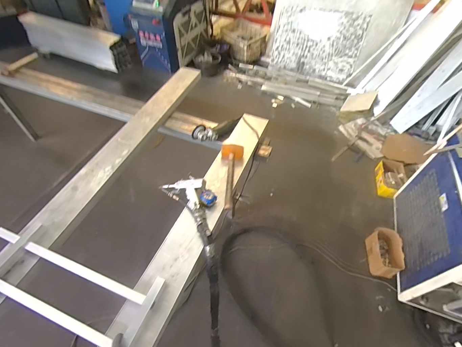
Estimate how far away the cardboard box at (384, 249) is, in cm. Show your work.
Edge pixels: (384, 227), (384, 278)
Real size ≈ 30.2 cm
Apparent size = 278 - 227 = 51 px
Focal length ≈ 250 px
Depth = focal length · real size / apparent size = 250 · 30.2 / 51 = 148.0 cm
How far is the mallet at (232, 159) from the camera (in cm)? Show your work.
Edge pixels: (230, 144), (230, 210)
Real size ≈ 29.6 cm
Apparent size = 210 - 144 = 66 px
Depth = focal length · real size / apparent size = 250 · 29.6 / 66 = 112.1 cm
